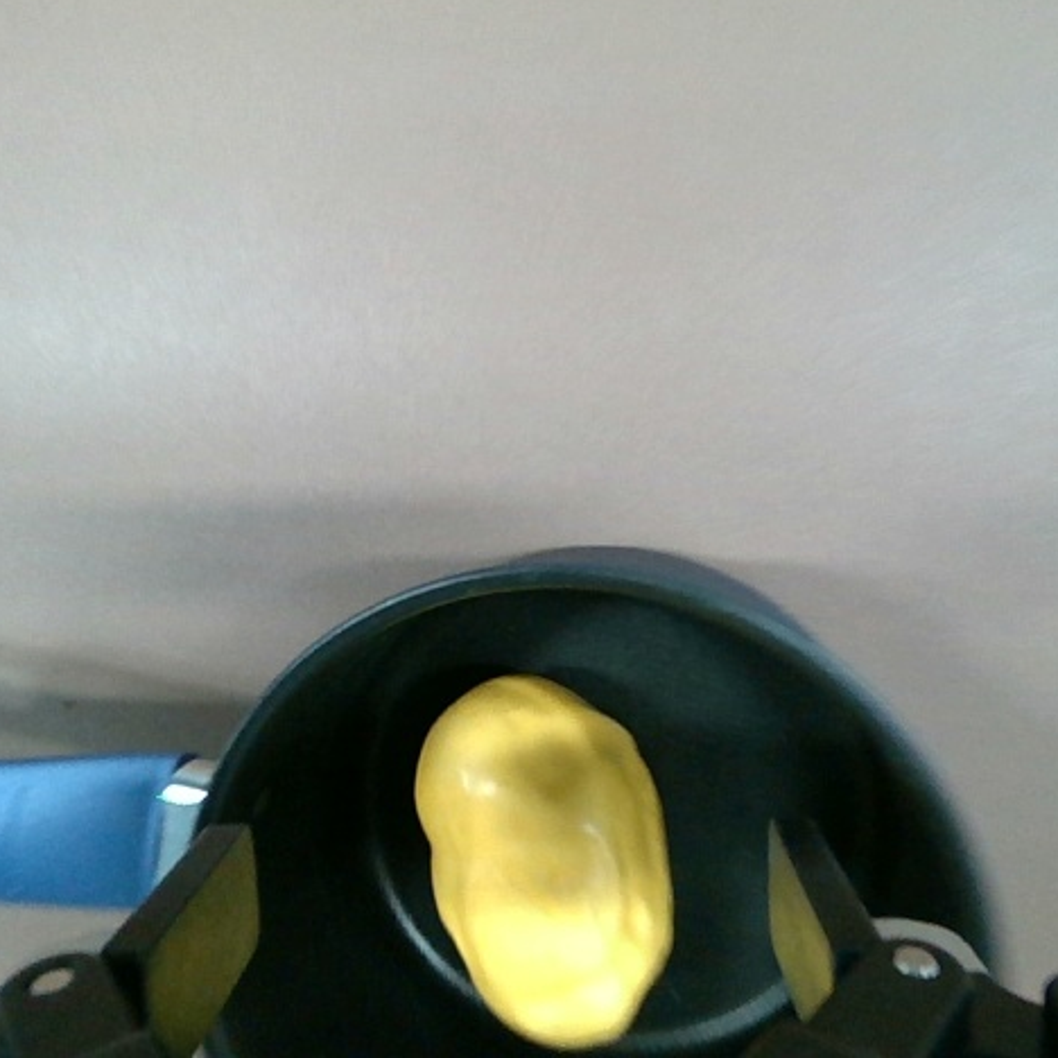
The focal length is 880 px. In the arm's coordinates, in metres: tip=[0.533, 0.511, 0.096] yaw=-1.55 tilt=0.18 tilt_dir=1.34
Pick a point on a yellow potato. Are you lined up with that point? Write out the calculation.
Yellow potato: at (541, 855)
Where the gripper would land: (563, 744)
Error right in the picture: about -0.003 m
Error up in the picture: about -0.024 m
Picture right, in the arm's axes = (cos(yaw), sin(yaw)) = (cos(-1.55), sin(-1.55)) = (0.021, -1.000)
Picture up, in the arm's axes = (-sin(yaw), cos(yaw)) = (1.000, 0.021)
Move = error right * picture right + error up * picture up = -0.003 * (0.021, -1.000) + (-0.024) * (1.000, 0.021) = (-0.024, 0.002) m
Goal = tip + move = (0.533, 0.511) + (-0.024, 0.002) = (0.509, 0.513) m
Distance to move = sqrt((-0.024)^2 + 0.002^2) = 0.024 m
Lined up (within 0.02 m)? 0.024 >= 0.02, so no
